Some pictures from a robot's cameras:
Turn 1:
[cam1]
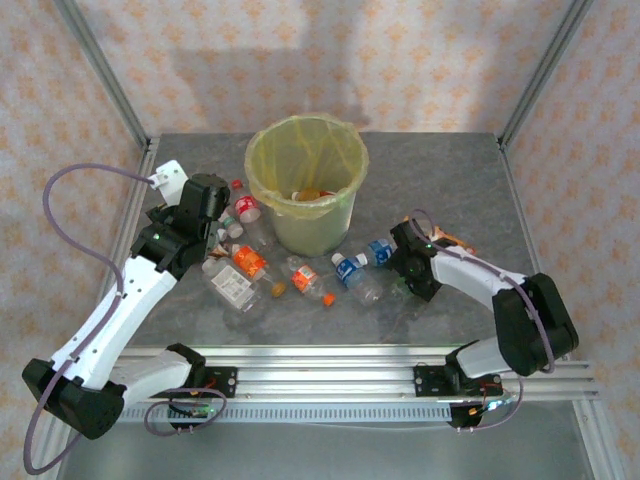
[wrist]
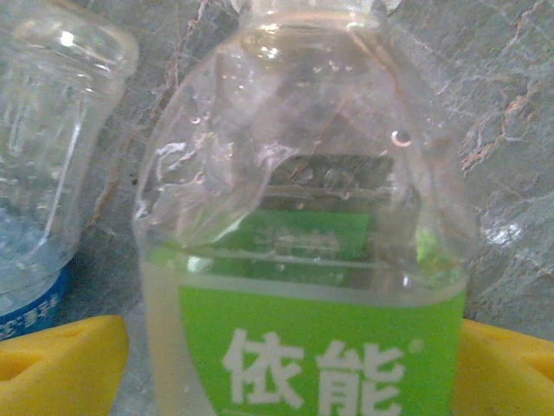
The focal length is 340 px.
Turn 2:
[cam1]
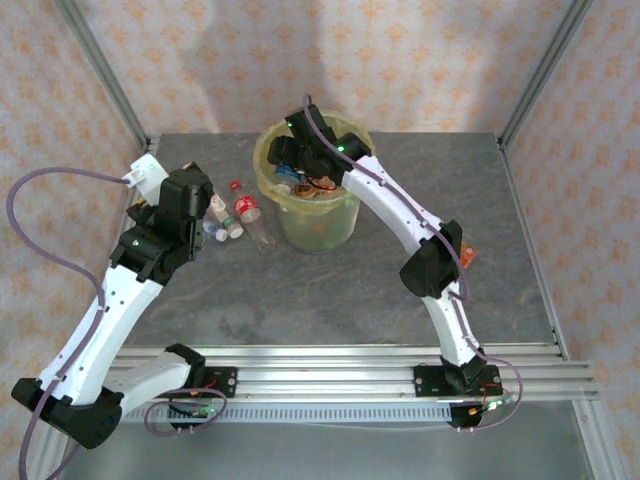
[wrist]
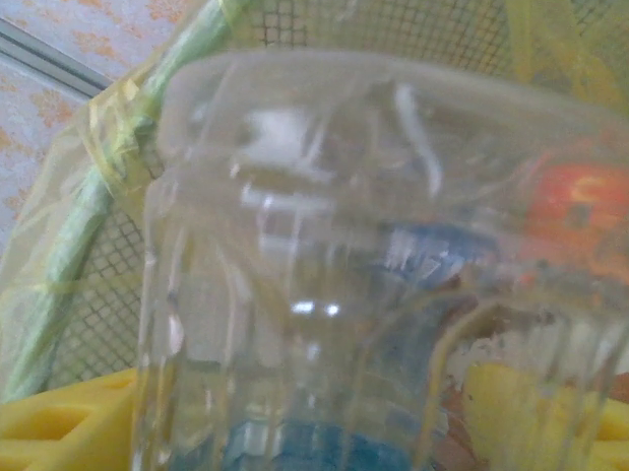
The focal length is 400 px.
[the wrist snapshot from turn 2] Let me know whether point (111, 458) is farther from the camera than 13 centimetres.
no
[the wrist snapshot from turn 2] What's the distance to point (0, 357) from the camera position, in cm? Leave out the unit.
9.4
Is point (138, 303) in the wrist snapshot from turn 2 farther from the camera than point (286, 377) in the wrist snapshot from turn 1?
yes
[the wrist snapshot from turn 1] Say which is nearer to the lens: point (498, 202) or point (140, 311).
point (498, 202)
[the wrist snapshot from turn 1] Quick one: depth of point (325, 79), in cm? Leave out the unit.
9.4
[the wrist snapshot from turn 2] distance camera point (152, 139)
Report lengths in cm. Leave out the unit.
9.4
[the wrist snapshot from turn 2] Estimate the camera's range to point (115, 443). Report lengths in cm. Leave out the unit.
6.7
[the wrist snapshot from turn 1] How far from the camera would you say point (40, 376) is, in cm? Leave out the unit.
6.2
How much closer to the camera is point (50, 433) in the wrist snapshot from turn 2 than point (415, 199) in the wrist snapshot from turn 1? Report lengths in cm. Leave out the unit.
2.4
